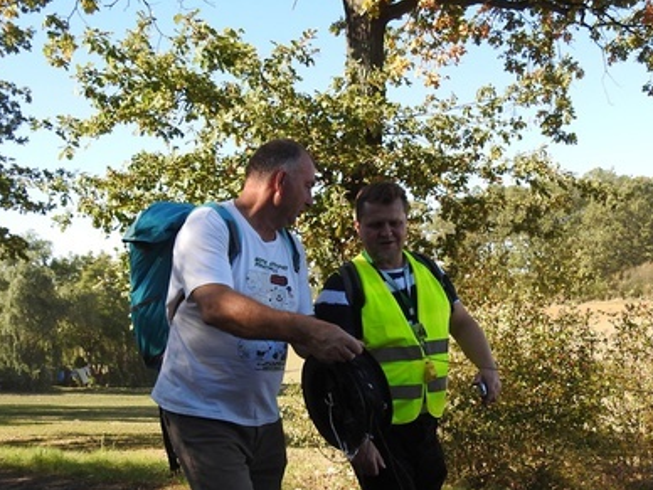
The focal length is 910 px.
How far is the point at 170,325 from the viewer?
3.65 m

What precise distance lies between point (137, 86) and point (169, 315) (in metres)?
6.74

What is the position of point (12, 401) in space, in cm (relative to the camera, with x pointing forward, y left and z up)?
(4639, 1577, -792)

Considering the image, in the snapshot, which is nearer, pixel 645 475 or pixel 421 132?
pixel 645 475

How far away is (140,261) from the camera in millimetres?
3900

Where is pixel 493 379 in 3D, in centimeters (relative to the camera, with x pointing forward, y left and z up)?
(428, -80, -64)

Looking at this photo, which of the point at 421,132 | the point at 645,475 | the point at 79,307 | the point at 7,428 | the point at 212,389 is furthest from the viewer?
the point at 79,307

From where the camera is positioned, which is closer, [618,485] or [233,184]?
[618,485]

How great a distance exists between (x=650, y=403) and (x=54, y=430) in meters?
18.0

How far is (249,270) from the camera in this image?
3.59 metres

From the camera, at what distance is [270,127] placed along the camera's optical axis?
30.1ft

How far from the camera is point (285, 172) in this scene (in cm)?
366

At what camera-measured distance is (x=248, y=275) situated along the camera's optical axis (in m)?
3.58

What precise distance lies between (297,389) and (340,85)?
12.0ft

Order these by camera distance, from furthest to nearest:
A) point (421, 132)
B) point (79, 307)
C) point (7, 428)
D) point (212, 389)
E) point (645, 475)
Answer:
1. point (79, 307)
2. point (7, 428)
3. point (421, 132)
4. point (645, 475)
5. point (212, 389)

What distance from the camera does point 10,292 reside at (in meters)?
65.9

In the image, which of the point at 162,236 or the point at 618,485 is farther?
the point at 618,485

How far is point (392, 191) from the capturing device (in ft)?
13.0

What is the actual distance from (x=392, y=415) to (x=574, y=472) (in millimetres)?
4547

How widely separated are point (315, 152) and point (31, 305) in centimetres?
6041

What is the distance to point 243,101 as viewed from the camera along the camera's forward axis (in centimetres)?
946

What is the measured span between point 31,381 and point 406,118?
6364cm

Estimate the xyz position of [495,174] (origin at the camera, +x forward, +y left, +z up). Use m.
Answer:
(10.08, -1.88, 0.78)
